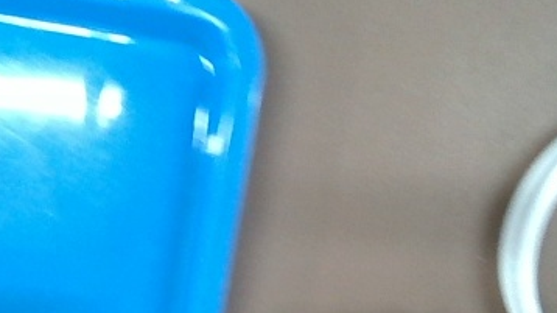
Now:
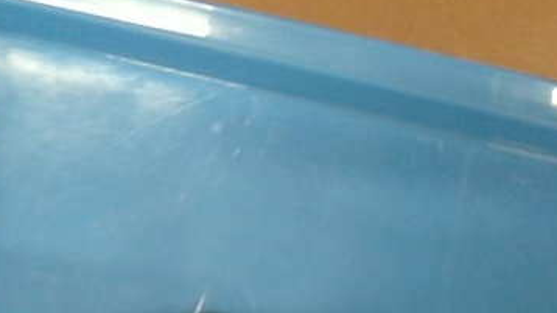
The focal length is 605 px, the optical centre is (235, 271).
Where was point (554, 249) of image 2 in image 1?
[139, 107]
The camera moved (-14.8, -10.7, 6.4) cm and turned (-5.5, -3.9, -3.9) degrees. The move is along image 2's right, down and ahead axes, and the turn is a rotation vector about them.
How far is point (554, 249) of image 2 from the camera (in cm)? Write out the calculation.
In image 1: (139, 107)
Lens distortion: small
Without the rotation = (139, 107) rotated by (5.5, 3.9, 3.9) degrees = (192, 39)
Parallax in x = 192 - 554 = -362 px
Pixels from centre = 192 - 235 = -43 px
Depth = (focal length · move right - pixels from centre · move ahead) / parallax = (605 · (-14.8) - (-43) · 6.4) / (-362) = (-8954 - (-275.2)) / (-362) = -8678.8 / (-362) = 24.0 cm
